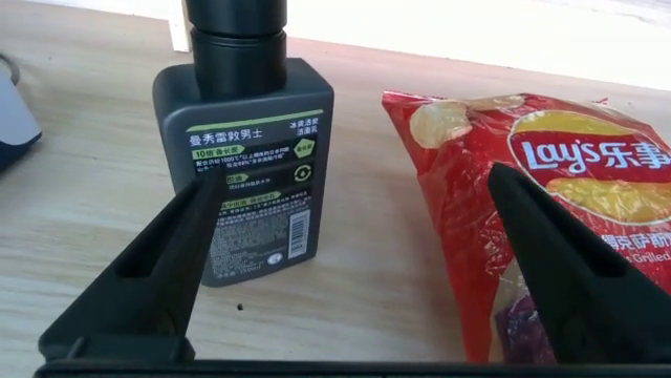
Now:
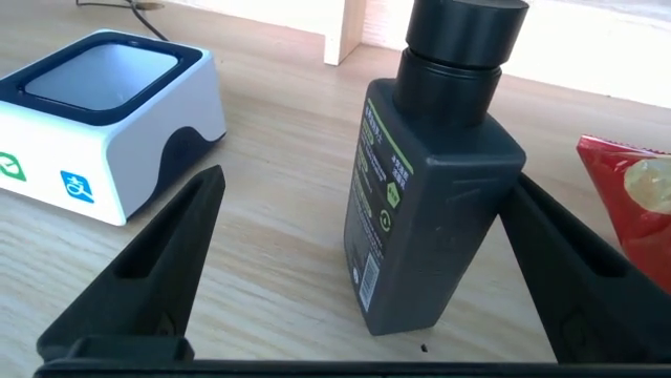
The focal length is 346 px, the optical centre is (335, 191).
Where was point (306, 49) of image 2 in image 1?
[153, 38]
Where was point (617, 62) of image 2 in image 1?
[444, 26]
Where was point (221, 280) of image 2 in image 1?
[20, 288]
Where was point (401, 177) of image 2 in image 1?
moved
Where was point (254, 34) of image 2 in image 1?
[93, 26]
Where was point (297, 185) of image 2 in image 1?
[126, 177]
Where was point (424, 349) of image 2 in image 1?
[240, 307]
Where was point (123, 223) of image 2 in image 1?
out of view
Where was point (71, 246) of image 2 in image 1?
out of view
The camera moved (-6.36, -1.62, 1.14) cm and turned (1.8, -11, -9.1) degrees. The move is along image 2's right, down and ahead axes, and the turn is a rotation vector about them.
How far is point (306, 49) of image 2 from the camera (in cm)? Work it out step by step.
Same point in image 1: (153, 38)
Lens distortion: small
With the camera's turn undone = (153, 38) rotated by (-1.8, 11, 9.1) degrees = (255, 41)
Parallax in x = 255 − 306 = -51 px
Pixels from centre = 255 − 335 = -80 px
Depth = (focal length × move right − pixels from centre × move ahead) / parallax = (346 × (-6.36) − (-80) × 1.14) / (-51) = (-2200.56 − (-91.2)) / (-51) = -2109.36 / (-51) = 41.4 cm
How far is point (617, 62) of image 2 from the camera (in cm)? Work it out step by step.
Same point in image 1: (444, 26)
Lens distortion: small
With the camera's turn undone = (444, 26) rotated by (-1.8, 11, 9.1) degrees = (547, 51)
Parallax in x = 547 − 617 = -70 px
Pixels from centre = 547 − 335 = 212 px
Depth = (focal length × move right − pixels from centre × move ahead) / parallax = (346 × (-6.36) − 212 × 1.14) / (-70) = (-2200.56 − 241.68) / (-70) = -2442.24 / (-70) = 34.9 cm
